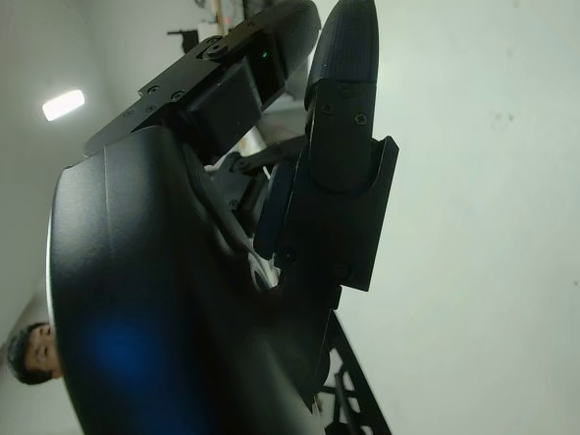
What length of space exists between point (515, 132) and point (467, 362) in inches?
8.55

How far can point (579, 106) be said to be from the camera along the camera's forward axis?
0.150 metres

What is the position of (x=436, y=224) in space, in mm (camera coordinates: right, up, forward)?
(140, -6, 288)

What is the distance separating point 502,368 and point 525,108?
20.0cm

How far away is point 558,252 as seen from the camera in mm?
181

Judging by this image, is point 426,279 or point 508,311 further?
point 426,279

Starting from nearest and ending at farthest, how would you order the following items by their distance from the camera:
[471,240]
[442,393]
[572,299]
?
[572,299], [471,240], [442,393]

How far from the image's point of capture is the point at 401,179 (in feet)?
1.072

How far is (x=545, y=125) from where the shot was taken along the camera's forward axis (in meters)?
0.170

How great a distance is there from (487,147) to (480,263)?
9.4 centimetres

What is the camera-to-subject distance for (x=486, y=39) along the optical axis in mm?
191

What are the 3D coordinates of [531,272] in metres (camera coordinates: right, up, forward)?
(0.160, -0.036, 0.202)

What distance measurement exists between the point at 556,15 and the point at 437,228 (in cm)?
18.1

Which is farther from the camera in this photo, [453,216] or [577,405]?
[453,216]

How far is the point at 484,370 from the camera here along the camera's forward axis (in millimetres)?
269

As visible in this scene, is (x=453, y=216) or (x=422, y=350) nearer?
(x=453, y=216)

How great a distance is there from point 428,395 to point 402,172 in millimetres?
280

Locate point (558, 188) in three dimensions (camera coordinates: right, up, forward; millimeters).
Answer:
(153, 17, 172)

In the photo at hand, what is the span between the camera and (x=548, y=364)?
0.668ft

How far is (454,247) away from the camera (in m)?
0.271

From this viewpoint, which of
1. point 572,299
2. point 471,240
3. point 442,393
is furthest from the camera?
point 442,393

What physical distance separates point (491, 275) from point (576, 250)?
72 millimetres

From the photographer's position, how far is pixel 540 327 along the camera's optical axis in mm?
205
